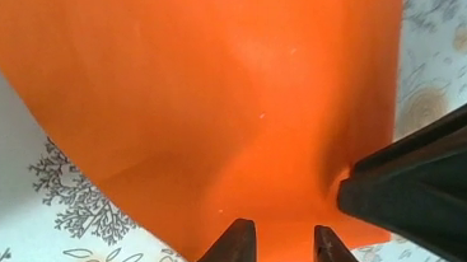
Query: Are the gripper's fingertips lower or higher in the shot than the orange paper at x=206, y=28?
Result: lower
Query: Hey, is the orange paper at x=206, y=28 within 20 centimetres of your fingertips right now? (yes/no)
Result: yes
